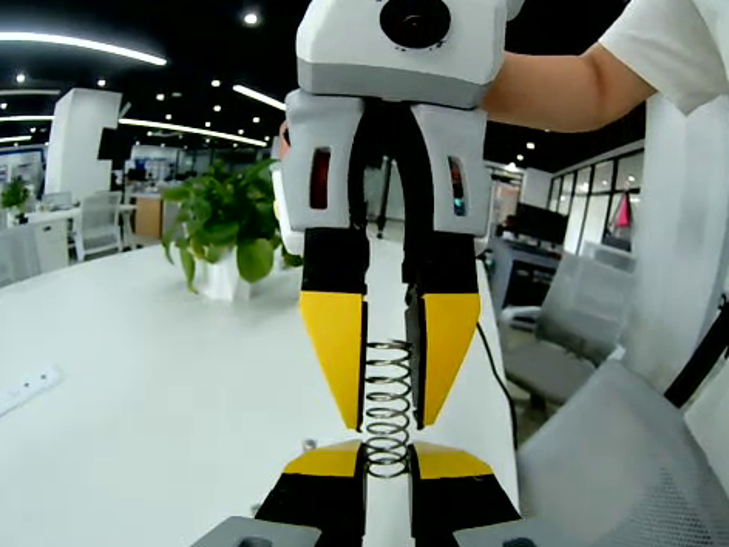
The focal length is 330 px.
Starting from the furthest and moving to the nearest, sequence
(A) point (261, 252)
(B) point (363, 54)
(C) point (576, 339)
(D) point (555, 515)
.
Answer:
(C) point (576, 339) → (A) point (261, 252) → (D) point (555, 515) → (B) point (363, 54)

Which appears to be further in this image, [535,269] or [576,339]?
[535,269]

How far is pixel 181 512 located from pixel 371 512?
6.63 inches

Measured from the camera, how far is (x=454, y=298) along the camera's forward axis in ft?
0.358

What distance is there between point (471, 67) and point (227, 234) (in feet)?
1.780

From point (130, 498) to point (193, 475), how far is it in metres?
0.071

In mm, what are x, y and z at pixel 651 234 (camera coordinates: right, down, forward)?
(1957, -333, 1604)

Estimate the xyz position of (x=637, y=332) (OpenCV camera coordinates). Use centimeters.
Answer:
(163.8, 31.5, 144.3)

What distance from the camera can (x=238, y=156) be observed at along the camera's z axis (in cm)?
578.4

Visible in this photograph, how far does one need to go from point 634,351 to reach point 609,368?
1801 mm

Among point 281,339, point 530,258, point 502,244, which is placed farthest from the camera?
point 502,244

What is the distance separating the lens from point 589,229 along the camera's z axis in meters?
4.197

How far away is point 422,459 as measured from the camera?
0.281ft

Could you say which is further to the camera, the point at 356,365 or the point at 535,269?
the point at 535,269

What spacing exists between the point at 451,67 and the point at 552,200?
22.646 ft

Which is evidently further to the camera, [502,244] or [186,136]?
[186,136]

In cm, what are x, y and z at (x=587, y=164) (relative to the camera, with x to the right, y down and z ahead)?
(380.1, -199.4, 449.0)

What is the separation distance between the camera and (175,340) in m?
0.462

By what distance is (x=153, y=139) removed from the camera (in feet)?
16.953

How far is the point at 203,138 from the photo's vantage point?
5.592 metres

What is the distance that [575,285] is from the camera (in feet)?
4.689

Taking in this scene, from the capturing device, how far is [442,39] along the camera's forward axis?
87mm

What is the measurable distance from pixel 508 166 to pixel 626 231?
4.164m
